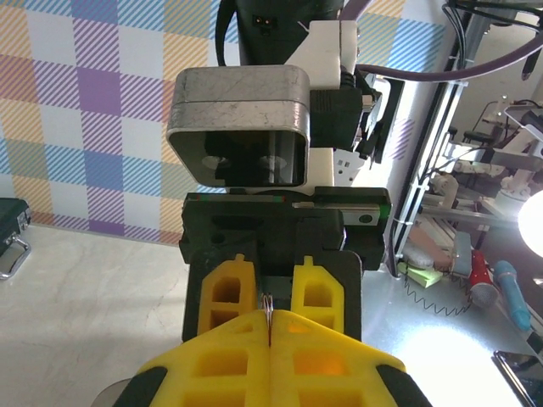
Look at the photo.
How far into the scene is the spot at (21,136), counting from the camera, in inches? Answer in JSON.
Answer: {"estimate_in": 29.0}
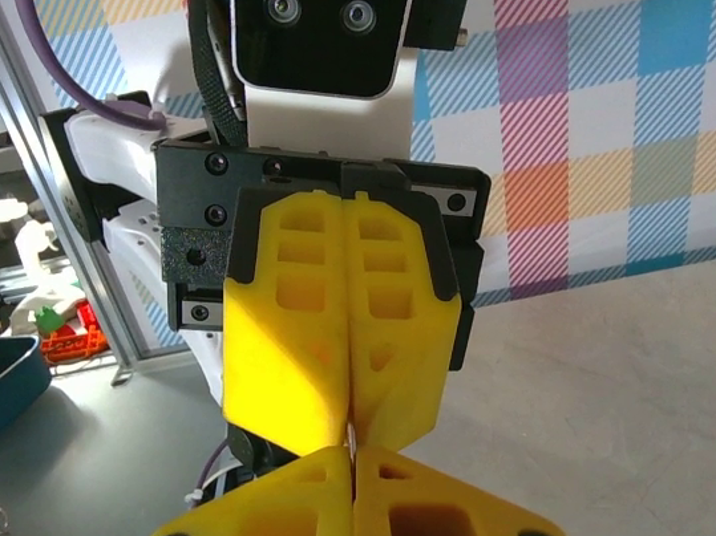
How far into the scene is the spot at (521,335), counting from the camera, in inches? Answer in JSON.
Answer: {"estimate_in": 25.2}
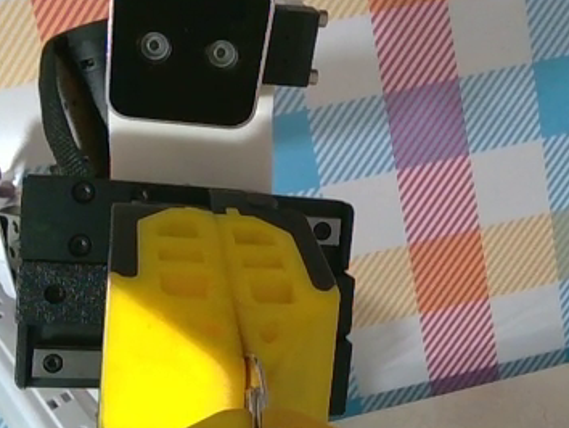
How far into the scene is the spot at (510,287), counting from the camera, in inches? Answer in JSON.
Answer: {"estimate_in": 30.3}
